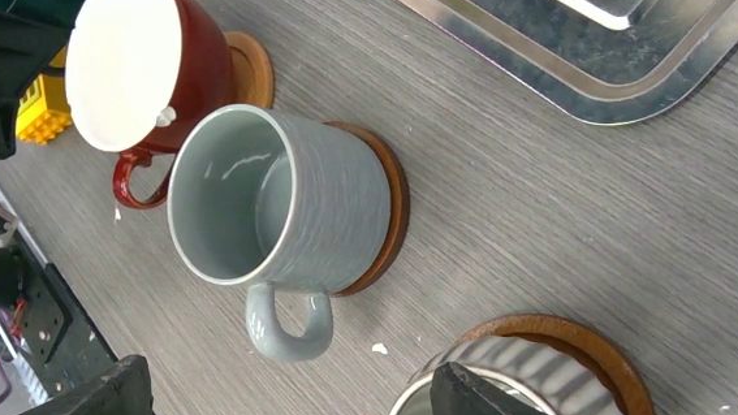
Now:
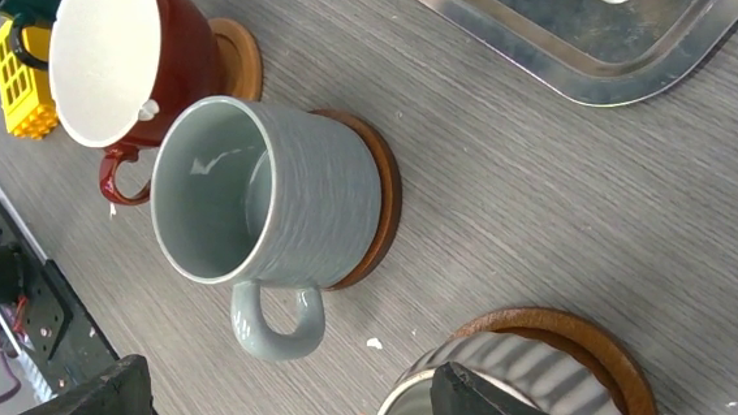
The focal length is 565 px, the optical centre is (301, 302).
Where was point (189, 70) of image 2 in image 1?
[205, 80]
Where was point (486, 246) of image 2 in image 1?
[491, 255]
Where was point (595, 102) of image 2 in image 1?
[598, 121]
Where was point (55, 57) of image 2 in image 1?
[71, 64]
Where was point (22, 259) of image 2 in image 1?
[22, 262]
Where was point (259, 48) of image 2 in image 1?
[271, 62]
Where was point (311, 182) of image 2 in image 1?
[328, 189]
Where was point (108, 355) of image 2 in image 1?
[107, 359]
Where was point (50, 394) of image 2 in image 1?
[45, 398]
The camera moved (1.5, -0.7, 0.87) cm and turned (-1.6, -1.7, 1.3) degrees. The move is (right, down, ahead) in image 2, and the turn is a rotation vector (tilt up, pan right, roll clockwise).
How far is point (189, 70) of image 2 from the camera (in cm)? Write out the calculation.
Match in image 1: (205, 80)
Lens distortion: small
Corrected for the turn = (205, 80) rotated by (1.6, 1.7, -1.3) degrees = (216, 65)
Parallax in x = 216 - 189 = 27 px
Pixels from centre = 216 - 301 = -85 px
Depth = (focal length * move right - pixels from centre * move ahead) / parallax = (565 * 1.5 - (-85) * 0.87) / 27 = (847.5 - (-73.95)) / 27 = 921.45 / 27 = 34.1 cm
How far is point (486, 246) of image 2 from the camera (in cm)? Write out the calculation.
Match in image 1: (491, 255)
Lens distortion: small
Corrected for the turn = (491, 255) rotated by (1.6, 1.7, -1.3) degrees = (509, 234)
Parallax in x = 509 - 486 = 23 px
Pixels from centre = 509 - 301 = 208 px
Depth = (focal length * move right - pixels from centre * move ahead) / parallax = (565 * 1.5 - 208 * 0.87) / 23 = (847.5 - 180.96) / 23 = 666.54 / 23 = 29.0 cm
